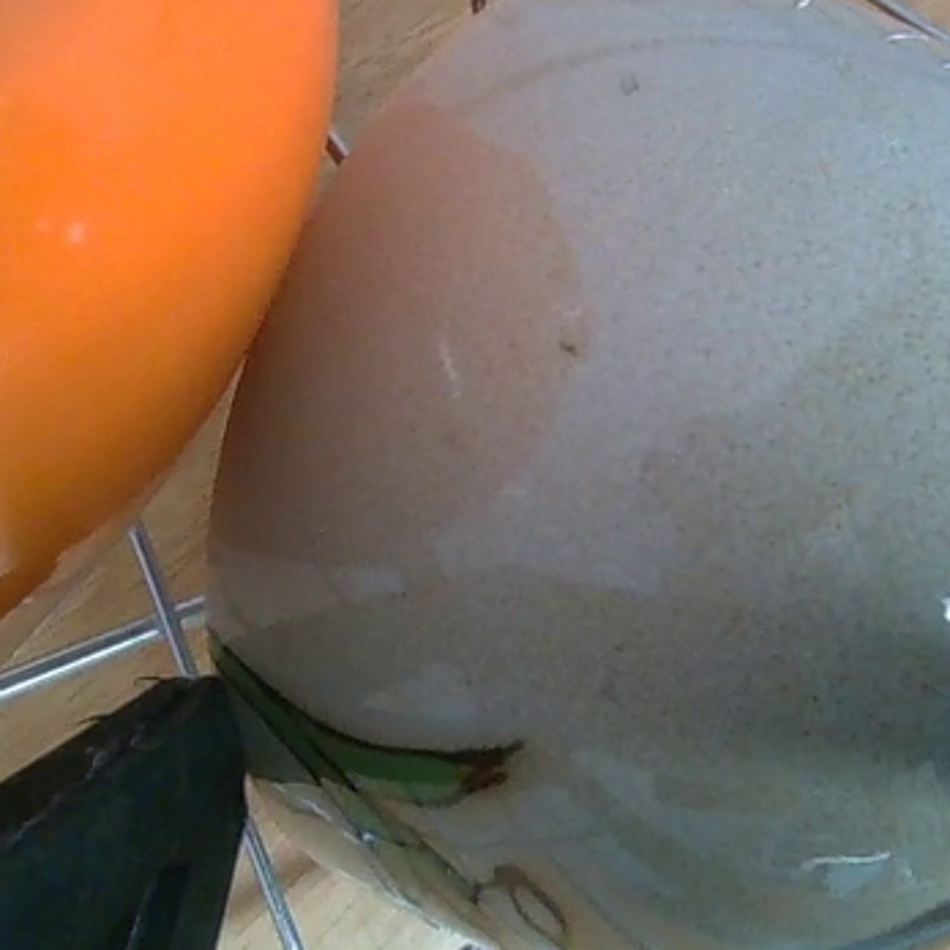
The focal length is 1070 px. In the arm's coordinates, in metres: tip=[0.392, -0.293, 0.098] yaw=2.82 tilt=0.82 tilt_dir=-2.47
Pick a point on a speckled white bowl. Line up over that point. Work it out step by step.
Speckled white bowl: pixel (708, 457)
Spot straight below the gripper: (623, 744)
Gap right in the picture ≈ -0.008 m, after correcting for the viewing angle (in raw pixels, the point is right of the landing spot)
Gap up in the picture ≈ 0.023 m
Picture right, in the arm's axes = (cos(yaw), sin(yaw)) = (cos(2.82), sin(2.82)) = (-0.949, 0.316)
Picture up, in the arm's axes = (-sin(yaw), cos(yaw)) = (-0.316, -0.949)
Move = gap right * picture right + gap up * picture up = -0.008 * (-0.949, 0.316) + 0.023 * (-0.316, -0.949) = (0.000, -0.024) m
Goal = tip + move = (0.392, -0.293) + (0.000, -0.024) = (0.392, -0.317) m
Length of the move = sqrt(0.000^2 + (-0.024)^2) = 0.024 m
Lined up to begin with (within 0.02 m)? 0.024 >= 0.02, so no
